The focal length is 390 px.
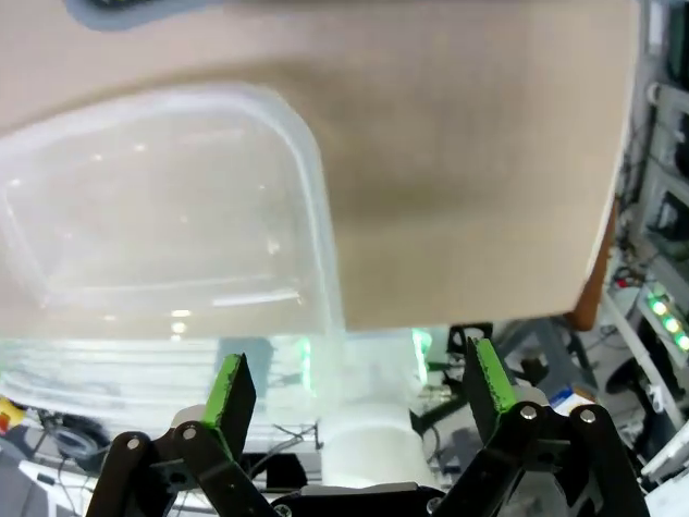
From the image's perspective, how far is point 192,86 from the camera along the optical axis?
0.217 metres

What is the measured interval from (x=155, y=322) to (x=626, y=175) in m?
1.502

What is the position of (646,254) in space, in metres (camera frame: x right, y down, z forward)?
(1.117, -0.022, 1.166)

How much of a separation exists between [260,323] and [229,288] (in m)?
0.044

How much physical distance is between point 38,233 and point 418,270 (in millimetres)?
324

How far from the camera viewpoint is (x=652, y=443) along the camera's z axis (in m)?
1.333

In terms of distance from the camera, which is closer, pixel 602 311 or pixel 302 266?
pixel 302 266

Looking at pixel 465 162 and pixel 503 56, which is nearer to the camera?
pixel 503 56

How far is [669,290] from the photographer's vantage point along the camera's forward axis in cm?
101.9

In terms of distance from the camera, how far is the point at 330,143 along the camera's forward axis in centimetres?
24.4

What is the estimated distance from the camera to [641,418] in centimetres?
197.8

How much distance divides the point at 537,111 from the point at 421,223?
0.115 meters

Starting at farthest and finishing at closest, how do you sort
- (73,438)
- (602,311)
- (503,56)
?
(602,311)
(73,438)
(503,56)

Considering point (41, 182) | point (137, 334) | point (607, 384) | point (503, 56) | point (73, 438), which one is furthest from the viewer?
point (607, 384)

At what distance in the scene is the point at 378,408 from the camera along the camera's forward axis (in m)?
0.374

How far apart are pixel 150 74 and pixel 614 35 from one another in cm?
30.9

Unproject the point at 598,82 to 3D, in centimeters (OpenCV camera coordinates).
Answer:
(17.6, -12.4, 21.6)

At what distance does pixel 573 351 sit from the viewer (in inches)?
52.51

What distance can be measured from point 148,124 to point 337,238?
15.5 cm

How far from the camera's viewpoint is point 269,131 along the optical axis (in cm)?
23.7

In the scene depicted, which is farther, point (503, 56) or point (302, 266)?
point (302, 266)

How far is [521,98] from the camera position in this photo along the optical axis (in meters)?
0.227

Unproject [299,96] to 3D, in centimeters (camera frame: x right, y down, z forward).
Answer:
(-2.7, -9.8, 22.6)
